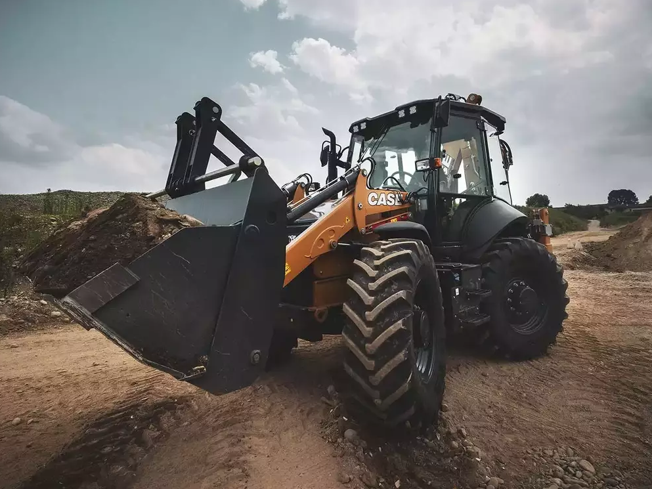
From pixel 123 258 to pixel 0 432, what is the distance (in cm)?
201

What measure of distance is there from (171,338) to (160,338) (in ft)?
0.18

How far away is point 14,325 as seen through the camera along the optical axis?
6.71 metres

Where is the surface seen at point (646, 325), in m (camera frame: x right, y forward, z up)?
(4.75, 6.33, -1.18)

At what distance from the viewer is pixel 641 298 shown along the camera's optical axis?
8.46 meters

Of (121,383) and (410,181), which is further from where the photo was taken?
(410,181)

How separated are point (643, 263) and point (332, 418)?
1408 cm

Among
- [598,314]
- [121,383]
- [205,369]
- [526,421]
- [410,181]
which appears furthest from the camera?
[598,314]

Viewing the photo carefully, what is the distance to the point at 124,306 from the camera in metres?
2.15

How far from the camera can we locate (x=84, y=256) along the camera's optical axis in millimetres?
2548

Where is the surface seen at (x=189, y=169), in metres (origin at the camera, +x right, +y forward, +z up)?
(-1.23, 3.66, 0.68)

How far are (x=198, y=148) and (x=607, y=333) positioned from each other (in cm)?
610

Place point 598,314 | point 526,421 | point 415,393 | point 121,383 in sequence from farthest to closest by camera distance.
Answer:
point 598,314
point 121,383
point 526,421
point 415,393

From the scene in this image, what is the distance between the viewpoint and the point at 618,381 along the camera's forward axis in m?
4.34

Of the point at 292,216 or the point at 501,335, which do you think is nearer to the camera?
the point at 292,216

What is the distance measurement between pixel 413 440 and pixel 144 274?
2213 millimetres

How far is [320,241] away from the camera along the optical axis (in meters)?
3.34

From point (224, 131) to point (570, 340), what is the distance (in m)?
5.31

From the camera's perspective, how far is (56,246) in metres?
2.73

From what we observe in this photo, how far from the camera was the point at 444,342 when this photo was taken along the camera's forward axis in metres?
3.61

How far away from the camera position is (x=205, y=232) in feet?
7.75

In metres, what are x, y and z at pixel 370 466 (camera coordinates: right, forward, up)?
(0.29, 2.89, -1.46)
